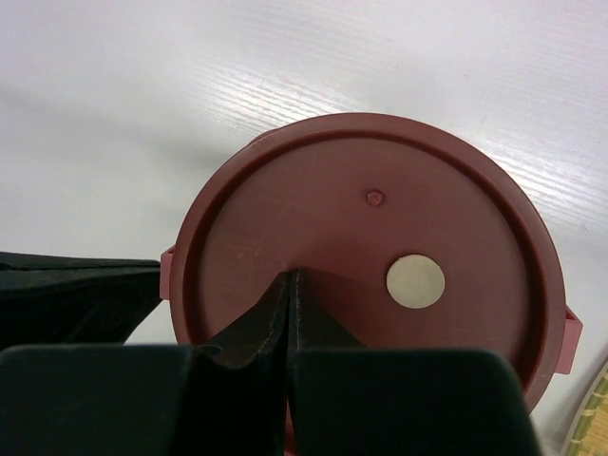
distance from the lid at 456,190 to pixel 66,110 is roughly 34.4 centimeters
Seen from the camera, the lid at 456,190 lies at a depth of 13.1 centimeters.
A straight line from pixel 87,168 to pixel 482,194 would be 33.3 centimeters long.
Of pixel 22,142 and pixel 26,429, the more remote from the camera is pixel 22,142.
